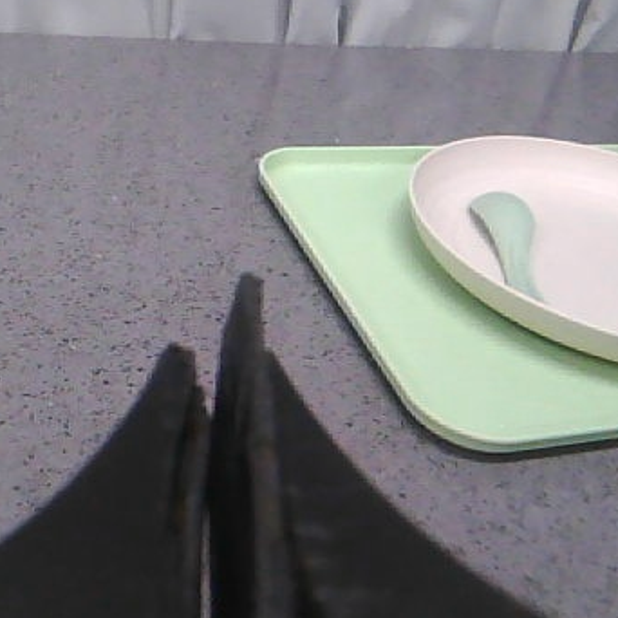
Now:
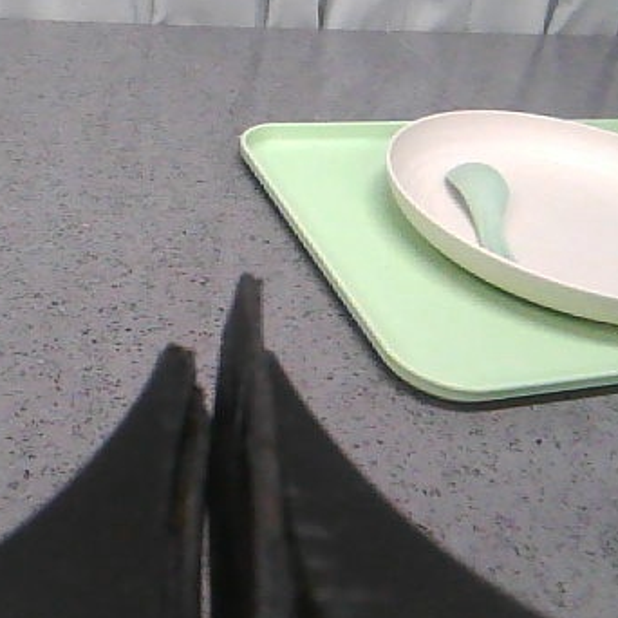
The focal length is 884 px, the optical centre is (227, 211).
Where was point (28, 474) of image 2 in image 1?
hidden
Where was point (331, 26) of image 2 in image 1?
[351, 42]
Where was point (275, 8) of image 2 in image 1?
[294, 23]
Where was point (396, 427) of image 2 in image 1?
[418, 479]
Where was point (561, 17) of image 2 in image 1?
[586, 33]
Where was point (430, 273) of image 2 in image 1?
[453, 310]
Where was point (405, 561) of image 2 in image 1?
on the gripper
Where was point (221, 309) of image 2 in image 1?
hidden
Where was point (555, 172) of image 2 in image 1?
[582, 200]
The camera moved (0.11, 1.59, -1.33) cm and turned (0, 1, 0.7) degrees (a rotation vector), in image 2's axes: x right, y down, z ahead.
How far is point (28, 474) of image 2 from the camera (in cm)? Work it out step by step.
Same point in image 1: hidden, so can't triangulate
Depth by eye: about 32.2 cm
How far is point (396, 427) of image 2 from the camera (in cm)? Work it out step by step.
Same point in image 1: (418, 479)
Lens distortion: small
Without the rotation = (418, 479) rotated by (0, -1, -0.7) degrees = (405, 476)
Shift in y = 476 - 427 = 49 px
Pixels from centre = 476 - 211 = 265 px
Depth = (focal length * move down - pixels from centre * move ahead) / shift = (884 * 1.59 - 265 * (-1.33)) / 49 = (1405.56 - (-352.45)) / 49 = 1758.01 / 49 = 35.9 cm
